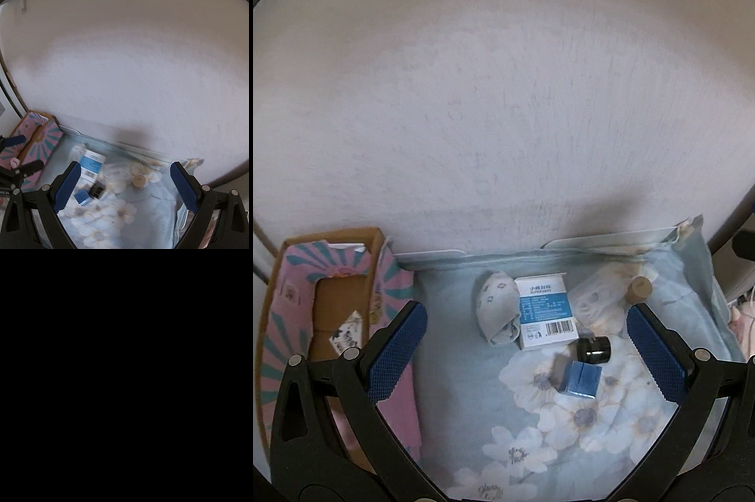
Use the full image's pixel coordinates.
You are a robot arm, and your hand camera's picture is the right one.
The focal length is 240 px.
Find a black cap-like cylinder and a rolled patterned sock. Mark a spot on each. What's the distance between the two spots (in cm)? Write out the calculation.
Black cap-like cylinder: pixel (593, 350), depth ≈ 27.2 cm
Rolled patterned sock: pixel (497, 308), depth ≈ 30.4 cm
Difference in the image plane ≈ 12.9 cm
Depth difference = 30.4 − 27.2 = 3.2 cm
Straight-line distance = √(difference in the image plane² + depth difference²) = √(12.9² + 3.2²) = 13.3 cm
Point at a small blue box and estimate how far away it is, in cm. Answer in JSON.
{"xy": [579, 380], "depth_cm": 24.9}
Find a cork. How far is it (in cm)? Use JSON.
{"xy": [639, 289], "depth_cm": 33.5}
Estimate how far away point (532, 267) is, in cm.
35.1
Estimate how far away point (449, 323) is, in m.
0.301
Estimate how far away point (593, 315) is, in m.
0.327
